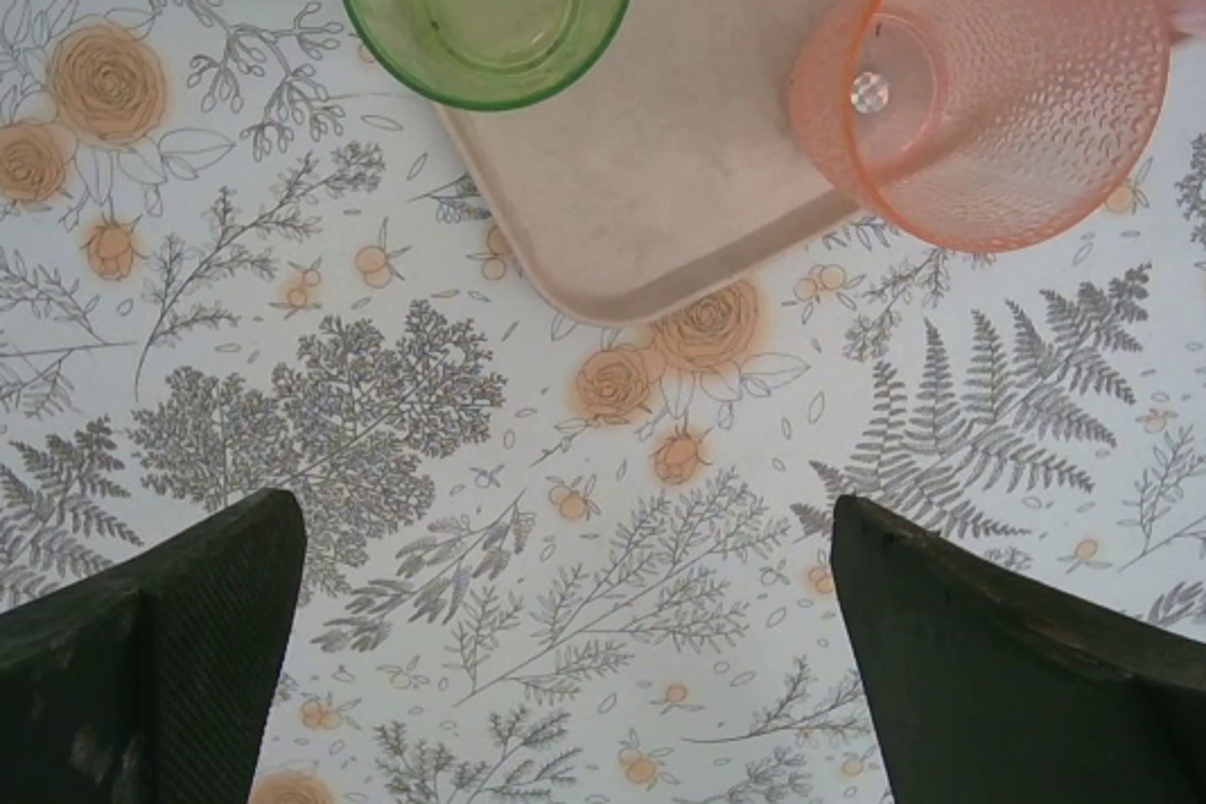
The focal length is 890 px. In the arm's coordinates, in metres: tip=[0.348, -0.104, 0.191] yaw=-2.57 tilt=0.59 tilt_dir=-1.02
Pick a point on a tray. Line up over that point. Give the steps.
Tray: pixel (658, 181)
Where the gripper would land: (562, 316)
Gap right in the image: about 0.033 m
Gap up in the image: about 0.048 m
Image right, in the arm's axes = (cos(yaw), sin(yaw)) = (cos(-2.57), sin(-2.57)) = (-0.841, -0.541)
Image up, in the arm's axes = (-sin(yaw), cos(yaw)) = (0.541, -0.841)
Move = gap right * image right + gap up * image up = 0.033 * (-0.841, -0.541) + 0.048 * (0.541, -0.841) = (-0.002, -0.058) m
New position = tip + move = (0.348, -0.104) + (-0.002, -0.058) = (0.346, -0.162) m
Distance to move = sqrt((-0.002)^2 + (-0.058)^2) = 0.058 m
Lined up already (within 0.02 m)? 0.058 >= 0.02, so no
